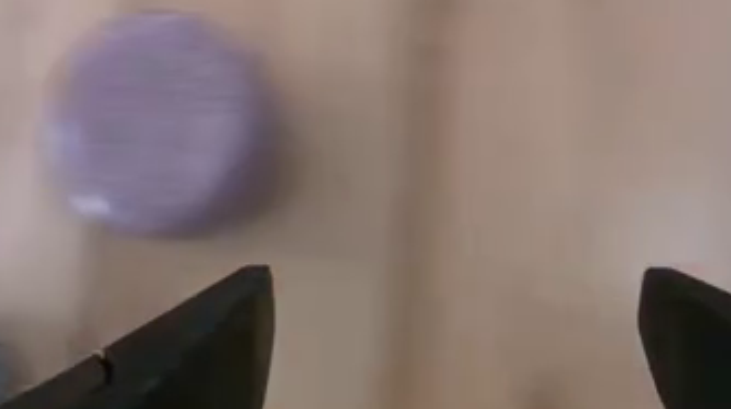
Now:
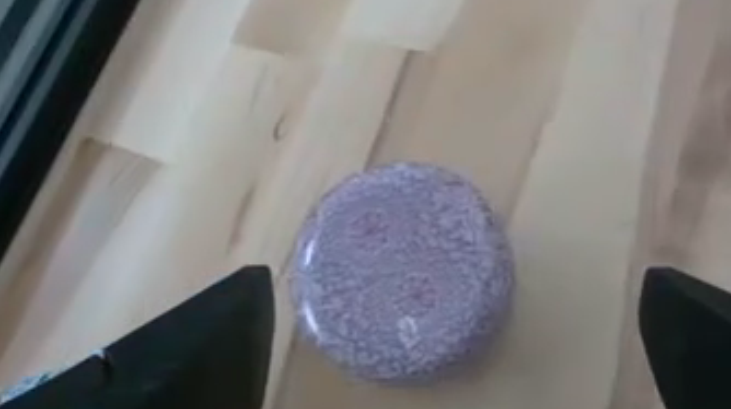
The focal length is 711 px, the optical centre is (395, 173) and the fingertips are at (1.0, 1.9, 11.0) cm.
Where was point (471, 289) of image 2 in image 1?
[234, 134]
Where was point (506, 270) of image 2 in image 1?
[268, 105]
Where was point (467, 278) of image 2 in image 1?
[229, 126]
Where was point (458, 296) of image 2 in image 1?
[222, 143]
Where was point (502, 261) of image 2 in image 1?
[262, 99]
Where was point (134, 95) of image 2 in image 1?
out of view
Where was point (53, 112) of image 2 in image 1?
out of view
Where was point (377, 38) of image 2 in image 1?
out of view
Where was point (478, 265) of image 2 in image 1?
[238, 111]
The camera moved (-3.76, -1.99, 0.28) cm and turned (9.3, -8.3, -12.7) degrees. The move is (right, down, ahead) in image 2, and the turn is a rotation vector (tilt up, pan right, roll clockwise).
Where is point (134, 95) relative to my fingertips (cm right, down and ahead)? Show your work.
In image 1: out of view, so can't triangulate
Estimated depth ~ 28.4 cm
Right of the camera = (x - centre x) * depth / focal length = (134 - 395) * 28.4 / 711 = -10.4 cm
Down from the camera = (y - centre y) * depth / focal length = (95 - 173) * 28.4 / 711 = -3.1 cm
Offset = (right, down, depth) - fingertips = (-10.4, -3.1, 28.4) - (1.0, 1.9, 11.0) = (-11.4, -5.0, 17.4) cm
Between the fingers? no
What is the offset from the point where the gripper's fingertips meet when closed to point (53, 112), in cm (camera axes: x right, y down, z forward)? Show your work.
In image 1: out of view, so can't triangulate
Estimated depth ~ 27.9 cm
Right of the camera = (x - centre x) * depth / focal length = (53 - 395) * 27.9 / 711 = -13.4 cm
Down from the camera = (y - centre y) * depth / focal length = (112 - 173) * 27.9 / 711 = -2.4 cm
Offset = (right, down, depth) - fingertips = (-13.4, -2.4, 27.9) - (1.0, 1.9, 11.0) = (-14.4, -4.3, 16.9) cm
Between the fingers? no
